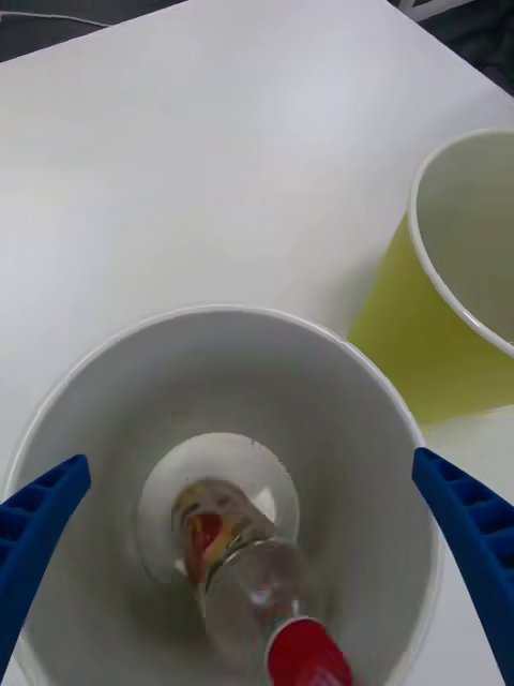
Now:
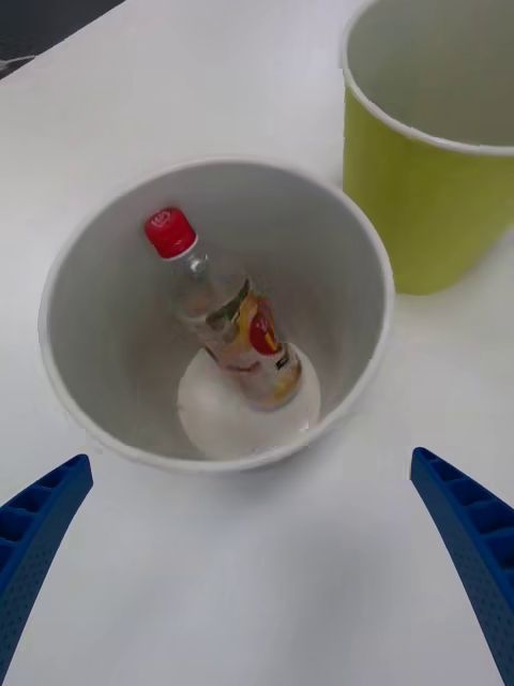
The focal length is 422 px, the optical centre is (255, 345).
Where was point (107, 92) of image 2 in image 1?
[117, 116]
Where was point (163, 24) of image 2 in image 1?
[192, 53]
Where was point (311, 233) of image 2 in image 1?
[344, 407]
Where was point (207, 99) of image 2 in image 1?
[227, 152]
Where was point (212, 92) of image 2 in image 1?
[233, 146]
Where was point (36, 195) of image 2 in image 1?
[14, 221]
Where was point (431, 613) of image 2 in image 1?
out of view
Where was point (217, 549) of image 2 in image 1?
out of view
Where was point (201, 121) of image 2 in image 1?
[217, 177]
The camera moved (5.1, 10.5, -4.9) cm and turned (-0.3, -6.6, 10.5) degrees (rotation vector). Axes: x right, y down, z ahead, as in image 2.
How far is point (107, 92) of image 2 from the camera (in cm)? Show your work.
Match in image 1: (117, 116)
Lens distortion: small
Without the rotation = (117, 116) rotated by (0.3, 6.6, -10.5) degrees = (131, 145)
Parallax in y = 145 - 92 = 53 px
Pixels from centre = 145 - 345 = -200 px
Depth = (focal length * move down - pixels from centre * move ahead) / parallax = (422 * 10.5 - (-200) * (-4.9)) / 53 = (4431 - 980) / 53 = 3451 / 53 = 65.1 cm
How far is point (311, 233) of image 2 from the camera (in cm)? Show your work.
Match in image 1: (344, 407)
Lens distortion: small
Without the rotation = (344, 407) rotated by (0.3, 6.6, -10.5) degrees = (406, 384)
Parallax in y = 384 - 233 = 151 px
Pixels from centre = 384 - 345 = 39 px
Depth = (focal length * move down - pixels from centre * move ahead) / parallax = (422 * 10.5 - 39 * (-4.9)) / 151 = (4431 - (-191.1)) / 151 = 4622.1 / 151 = 30.6 cm
